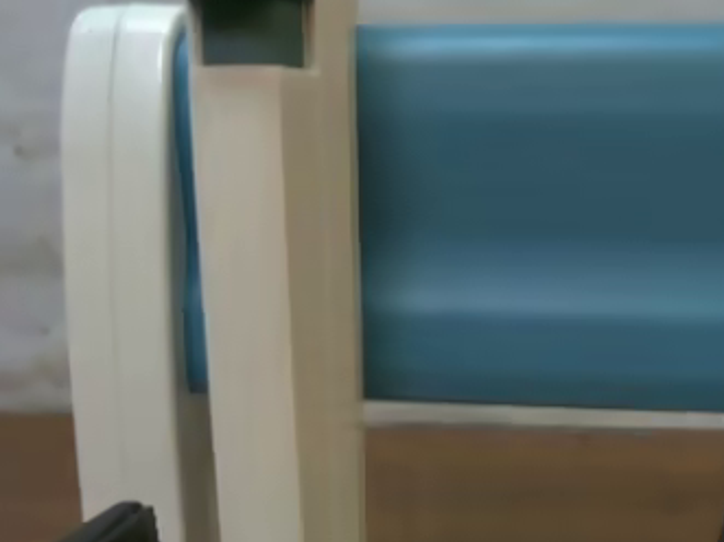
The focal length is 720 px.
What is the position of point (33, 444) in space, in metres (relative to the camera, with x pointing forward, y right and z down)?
(0.502, -0.219, 0.117)

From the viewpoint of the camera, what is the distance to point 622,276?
0.131m

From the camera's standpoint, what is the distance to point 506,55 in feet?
0.419

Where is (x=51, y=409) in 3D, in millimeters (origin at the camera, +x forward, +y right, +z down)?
(512, -211, 96)

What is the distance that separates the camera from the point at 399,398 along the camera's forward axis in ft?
0.474

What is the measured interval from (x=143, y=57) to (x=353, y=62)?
4.2 cm

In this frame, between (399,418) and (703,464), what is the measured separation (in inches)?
7.65

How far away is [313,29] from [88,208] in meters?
0.058

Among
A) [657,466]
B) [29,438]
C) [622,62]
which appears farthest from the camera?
[29,438]

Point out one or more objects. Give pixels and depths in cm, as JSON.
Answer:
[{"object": "white side plate", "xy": [117, 333], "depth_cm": 14.7}, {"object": "pipette", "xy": [270, 333], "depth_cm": 12.5}]

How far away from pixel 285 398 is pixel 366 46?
0.066m

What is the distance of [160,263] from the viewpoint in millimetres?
146

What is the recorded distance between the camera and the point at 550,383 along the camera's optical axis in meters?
0.136

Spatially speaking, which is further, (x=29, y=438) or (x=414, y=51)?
(x=29, y=438)

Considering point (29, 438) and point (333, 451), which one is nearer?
point (333, 451)

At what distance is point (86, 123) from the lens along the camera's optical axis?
0.145 meters

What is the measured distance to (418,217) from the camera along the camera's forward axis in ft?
0.451

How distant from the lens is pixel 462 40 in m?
0.131
